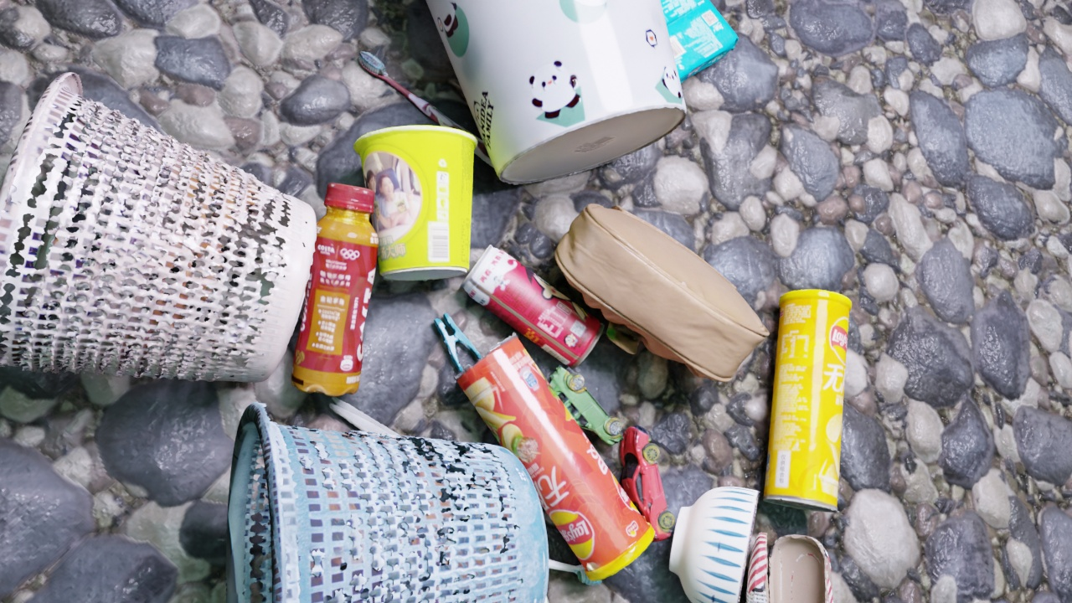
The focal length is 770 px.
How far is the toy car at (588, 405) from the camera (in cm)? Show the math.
Opposite edges: (555, 370), (616, 443)
Real size parallel to the image plane ≈ 9.0 cm
Size in the image = √((616 − 555)² + (443 − 370)²) = 95 px
Depth = focal length × real size ÷ size in the image = 770 × 9.0 ÷ 95 = 72.9 cm
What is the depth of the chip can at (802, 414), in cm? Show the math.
Opposite edges: (818, 290), (800, 507)
Real size parallel to the image plane ≈ 21.8 cm
Size in the image = √((818 − 800)² + (507 − 290)²) = 218 px
Depth = focal length × real size ÷ size in the image = 770 × 21.8 ÷ 218 = 77.0 cm
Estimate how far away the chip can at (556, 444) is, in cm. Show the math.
Opposite edges: (482, 357), (628, 565)
Real size parallel to the image plane ≈ 22.5 cm
Size in the image = √((628 − 482)² + (565 − 357)²) = 254 px
Depth = focal length × real size ÷ size in the image = 770 × 22.5 ÷ 254 = 68.2 cm
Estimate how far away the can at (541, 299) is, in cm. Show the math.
Opposite edges: (475, 265), (591, 351)
Real size parallel to the image plane ≈ 13.7 cm
Size in the image = √((591 − 475)² + (351 − 265)²) = 144 px
Depth = focal length × real size ÷ size in the image = 770 × 13.7 ÷ 144 = 73.3 cm
